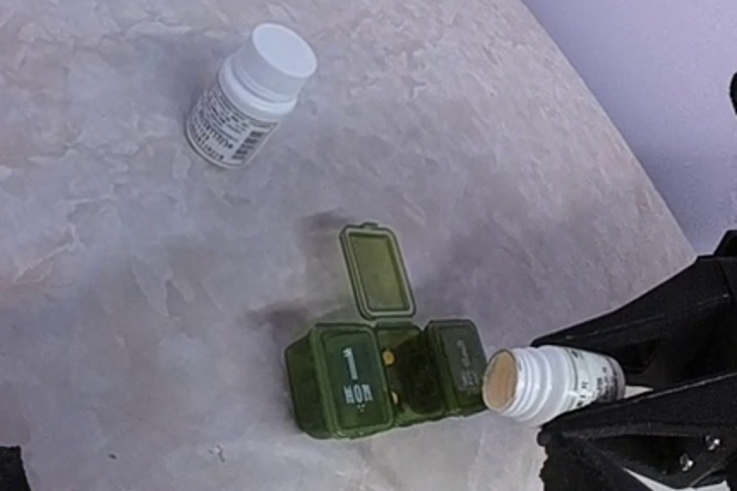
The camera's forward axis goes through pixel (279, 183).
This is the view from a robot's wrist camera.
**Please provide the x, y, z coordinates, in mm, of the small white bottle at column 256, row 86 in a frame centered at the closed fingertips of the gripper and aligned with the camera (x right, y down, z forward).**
[-10, -87, 132]

